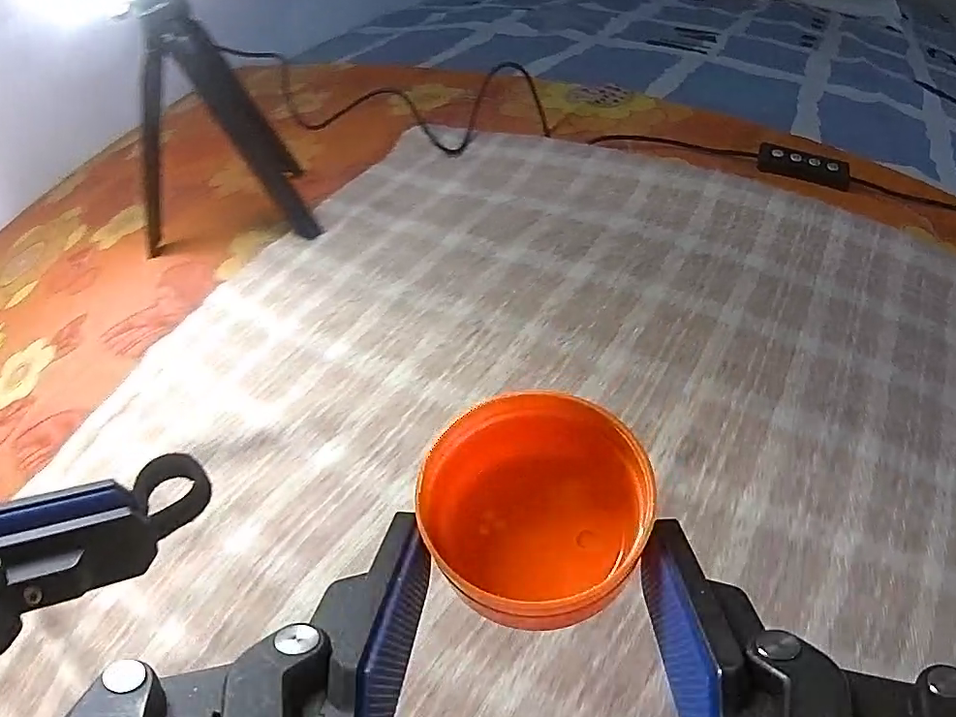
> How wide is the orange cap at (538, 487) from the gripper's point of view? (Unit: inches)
About 1.8 inches.
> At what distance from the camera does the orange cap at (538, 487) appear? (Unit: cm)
It's 12.0 centimetres away.
